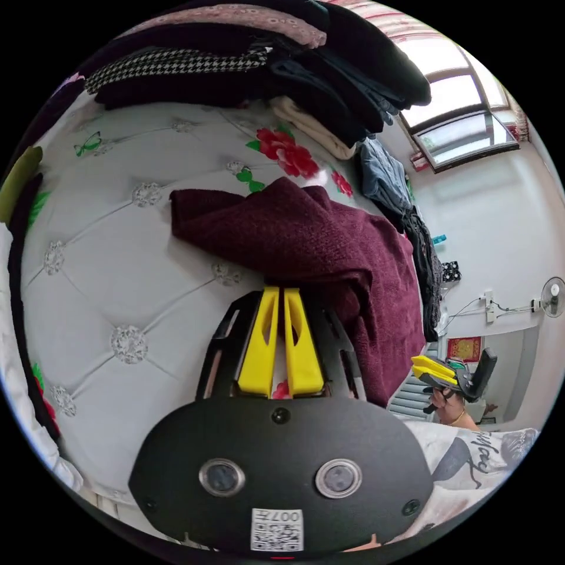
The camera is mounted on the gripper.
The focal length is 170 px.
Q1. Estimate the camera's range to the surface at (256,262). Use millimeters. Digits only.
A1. 177

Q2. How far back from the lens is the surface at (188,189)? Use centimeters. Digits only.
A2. 17.0

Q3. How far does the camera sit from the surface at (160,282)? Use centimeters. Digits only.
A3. 15.0

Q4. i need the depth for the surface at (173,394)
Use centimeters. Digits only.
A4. 13.4

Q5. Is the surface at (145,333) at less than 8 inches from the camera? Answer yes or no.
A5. yes

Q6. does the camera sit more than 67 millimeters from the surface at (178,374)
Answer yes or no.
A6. yes

